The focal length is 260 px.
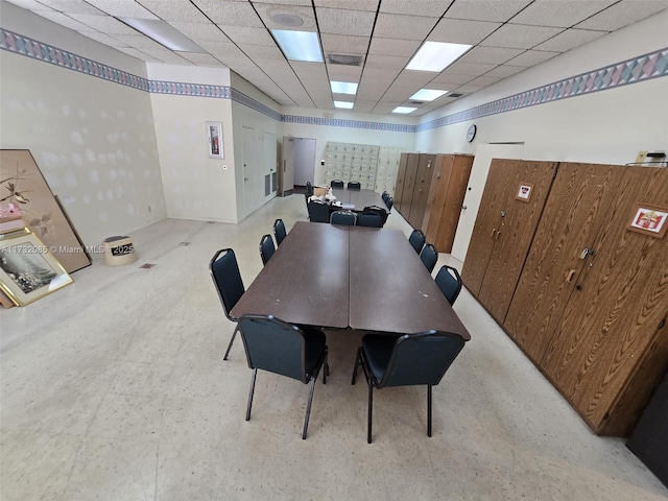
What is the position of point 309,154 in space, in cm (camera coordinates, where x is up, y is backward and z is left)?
(351, -972, 90)

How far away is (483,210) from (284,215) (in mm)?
4539

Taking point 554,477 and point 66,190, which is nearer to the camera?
point 554,477

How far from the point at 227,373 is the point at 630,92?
4.01 metres

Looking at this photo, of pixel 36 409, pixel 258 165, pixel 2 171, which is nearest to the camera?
pixel 36 409

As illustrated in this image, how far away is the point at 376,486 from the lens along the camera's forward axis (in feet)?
4.60

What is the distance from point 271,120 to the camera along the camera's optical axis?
7.72m

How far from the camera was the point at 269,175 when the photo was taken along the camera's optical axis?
25.6 ft

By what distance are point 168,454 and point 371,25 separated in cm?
380

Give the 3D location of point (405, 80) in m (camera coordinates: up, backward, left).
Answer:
(2.93, -4.57, -1.24)

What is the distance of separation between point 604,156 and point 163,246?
18.1ft

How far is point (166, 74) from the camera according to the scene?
4727mm

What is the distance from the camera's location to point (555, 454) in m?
1.63

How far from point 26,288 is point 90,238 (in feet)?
4.66

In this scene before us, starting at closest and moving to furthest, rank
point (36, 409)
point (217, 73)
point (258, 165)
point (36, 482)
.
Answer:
point (36, 482), point (36, 409), point (217, 73), point (258, 165)

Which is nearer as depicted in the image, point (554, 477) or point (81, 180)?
point (554, 477)

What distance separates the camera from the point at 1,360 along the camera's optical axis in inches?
76.5

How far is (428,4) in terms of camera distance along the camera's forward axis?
7.20 ft

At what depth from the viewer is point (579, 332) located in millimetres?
1913

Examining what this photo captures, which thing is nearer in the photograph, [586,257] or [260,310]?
[260,310]

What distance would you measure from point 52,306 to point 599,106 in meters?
5.58

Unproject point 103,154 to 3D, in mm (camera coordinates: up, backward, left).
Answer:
(1424, -3939, 3432)

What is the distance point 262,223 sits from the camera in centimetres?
580
